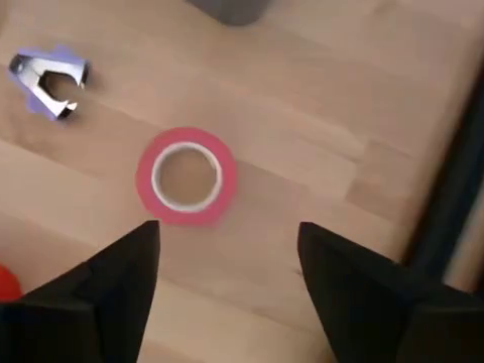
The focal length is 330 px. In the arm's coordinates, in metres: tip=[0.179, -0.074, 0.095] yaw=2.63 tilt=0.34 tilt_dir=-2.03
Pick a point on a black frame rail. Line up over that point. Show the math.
Black frame rail: at (475, 151)
Going straight down, the gripper lands at: (220, 203)
Error right in the image: about 0.166 m
Error up in the image: about 0.035 m
Image right, in the arm's axes = (cos(yaw), sin(yaw)) = (cos(2.63), sin(2.63)) = (-0.872, 0.490)
Image up, in the arm's axes = (-sin(yaw), cos(yaw)) = (-0.490, -0.872)
Move = error right * image right + error up * image up = 0.166 * (-0.872, 0.490) + 0.035 * (-0.490, -0.872) = (-0.162, 0.051) m
Target = tip + move = (0.179, -0.074) + (-0.162, 0.051) = (0.017, -0.023) m
Length of the move = sqrt((-0.162)^2 + 0.051^2) = 0.170 m
Already lined up (within 0.02 m)? 0.170 >= 0.02, so no
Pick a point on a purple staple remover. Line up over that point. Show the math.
Purple staple remover: at (33, 76)
Going straight down, the gripper lands at: (220, 203)
Error right in the image: about -0.119 m
Error up in the image: about 0.082 m
Image right, in the arm's axes = (cos(yaw), sin(yaw)) = (cos(2.63), sin(2.63)) = (-0.872, 0.490)
Image up, in the arm's axes = (-sin(yaw), cos(yaw)) = (-0.490, -0.872)
Move = error right * image right + error up * image up = -0.119 * (-0.872, 0.490) + 0.082 * (-0.490, -0.872) = (0.064, -0.130) m
Target = tip + move = (0.179, -0.074) + (0.064, -0.130) = (0.243, -0.204) m
Length of the move = sqrt(0.064^2 + (-0.130)^2) = 0.145 m
Already lined up (within 0.02 m)? 0.145 >= 0.02, so no
